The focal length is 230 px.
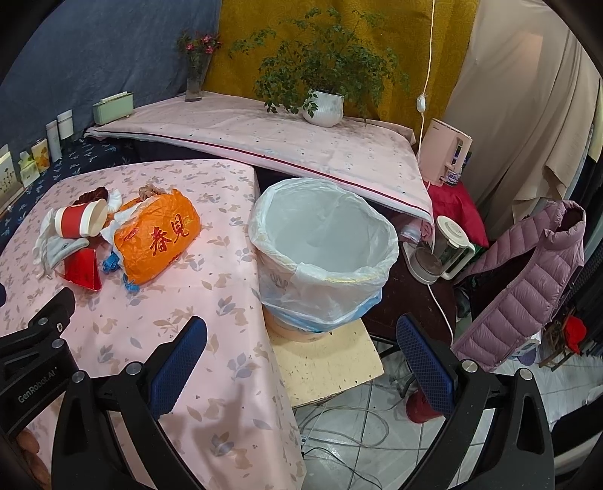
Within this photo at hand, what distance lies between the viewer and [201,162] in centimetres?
50.3

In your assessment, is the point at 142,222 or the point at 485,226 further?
the point at 485,226

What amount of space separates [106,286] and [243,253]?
0.21m

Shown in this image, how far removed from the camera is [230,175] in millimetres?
471

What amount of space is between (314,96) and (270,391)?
855 millimetres

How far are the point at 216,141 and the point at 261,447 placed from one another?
619 millimetres

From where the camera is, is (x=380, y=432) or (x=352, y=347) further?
(x=380, y=432)

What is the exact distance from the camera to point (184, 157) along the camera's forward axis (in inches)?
22.43

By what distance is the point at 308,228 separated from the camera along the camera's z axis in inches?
20.59

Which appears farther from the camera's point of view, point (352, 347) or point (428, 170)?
point (428, 170)

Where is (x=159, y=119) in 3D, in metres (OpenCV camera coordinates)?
(-0.556, -0.518, 0.667)

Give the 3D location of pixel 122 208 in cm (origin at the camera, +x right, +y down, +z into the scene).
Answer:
(-32.2, -8.0, 32.1)

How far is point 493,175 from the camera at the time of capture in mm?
809

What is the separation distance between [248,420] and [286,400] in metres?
0.16

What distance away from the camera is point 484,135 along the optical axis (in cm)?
70.2

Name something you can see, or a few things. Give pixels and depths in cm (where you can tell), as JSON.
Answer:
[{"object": "orange bag", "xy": [158, 241], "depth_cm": 25.1}, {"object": "purple jacket", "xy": [527, 282]}, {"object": "bin", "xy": [324, 241], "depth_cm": 54.0}, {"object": "kettle", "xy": [441, 248], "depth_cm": 68.2}]

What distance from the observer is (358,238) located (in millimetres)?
482

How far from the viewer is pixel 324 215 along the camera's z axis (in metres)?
0.50
